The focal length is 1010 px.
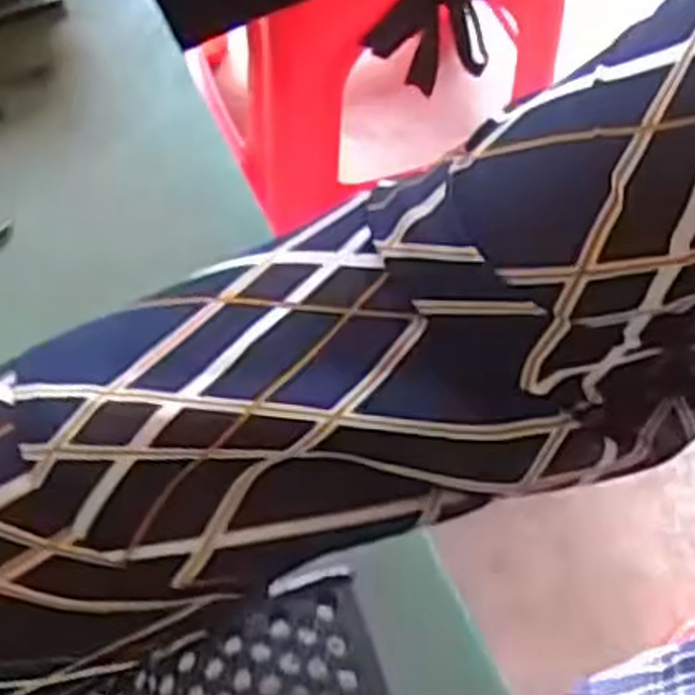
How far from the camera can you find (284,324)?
26.4 cm

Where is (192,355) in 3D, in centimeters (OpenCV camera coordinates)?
(-4.0, 0.1, 26.3)

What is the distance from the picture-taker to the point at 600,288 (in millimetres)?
231

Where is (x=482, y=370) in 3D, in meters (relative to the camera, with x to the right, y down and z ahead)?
(0.034, 0.005, 0.261)

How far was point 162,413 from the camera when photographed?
0.255 metres

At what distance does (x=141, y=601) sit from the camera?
0.279 meters

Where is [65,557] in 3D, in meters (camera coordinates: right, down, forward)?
(-0.072, 0.052, 0.264)

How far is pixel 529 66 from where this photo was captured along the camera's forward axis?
1.084 meters

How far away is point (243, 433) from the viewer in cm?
25.6

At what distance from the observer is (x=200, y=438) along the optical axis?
0.840 feet

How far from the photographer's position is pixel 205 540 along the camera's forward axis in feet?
0.886

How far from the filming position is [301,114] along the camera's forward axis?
3.226 ft
